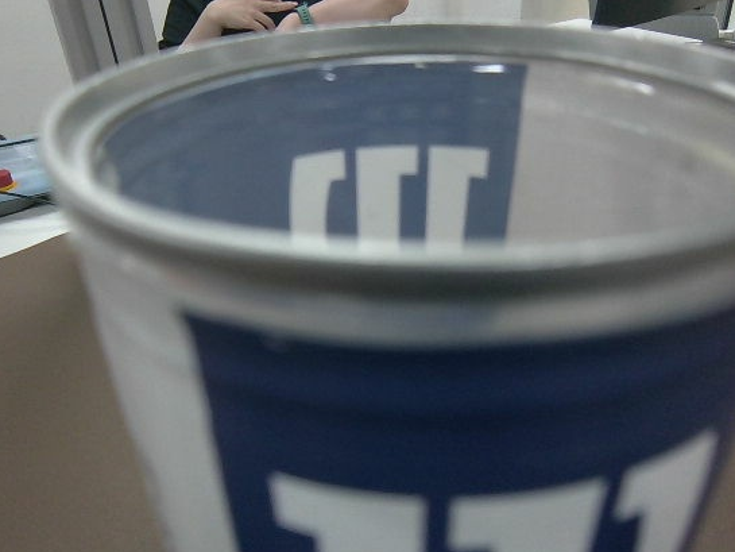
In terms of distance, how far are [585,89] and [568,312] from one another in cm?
9.1

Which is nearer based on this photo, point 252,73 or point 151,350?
point 151,350

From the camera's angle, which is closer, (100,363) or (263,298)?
(263,298)

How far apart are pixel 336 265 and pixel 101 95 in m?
0.091

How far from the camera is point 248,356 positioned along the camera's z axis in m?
0.102

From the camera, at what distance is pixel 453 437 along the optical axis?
0.342ft

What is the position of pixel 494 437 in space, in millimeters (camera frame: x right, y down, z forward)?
(22, 28, 109)

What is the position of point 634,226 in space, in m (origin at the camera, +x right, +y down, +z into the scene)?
(0.078, -0.015, 0.183)

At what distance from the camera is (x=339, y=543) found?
107mm

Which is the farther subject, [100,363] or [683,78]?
[100,363]

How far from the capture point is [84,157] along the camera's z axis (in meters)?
0.140

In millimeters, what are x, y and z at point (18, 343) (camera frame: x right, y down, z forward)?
(-220, 43, 392)

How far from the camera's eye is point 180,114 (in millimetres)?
159

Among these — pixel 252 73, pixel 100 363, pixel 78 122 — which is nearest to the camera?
pixel 78 122

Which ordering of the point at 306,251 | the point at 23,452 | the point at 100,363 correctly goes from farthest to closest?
the point at 100,363, the point at 23,452, the point at 306,251

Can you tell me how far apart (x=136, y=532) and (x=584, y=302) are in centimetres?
23.2

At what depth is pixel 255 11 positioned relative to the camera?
1316mm

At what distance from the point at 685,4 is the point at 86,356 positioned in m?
0.976

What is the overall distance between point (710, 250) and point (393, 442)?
0.337 ft

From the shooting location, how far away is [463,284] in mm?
103

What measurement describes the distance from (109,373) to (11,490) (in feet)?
0.268

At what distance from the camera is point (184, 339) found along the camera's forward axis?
10.8cm

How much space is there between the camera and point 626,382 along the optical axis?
0.133 metres
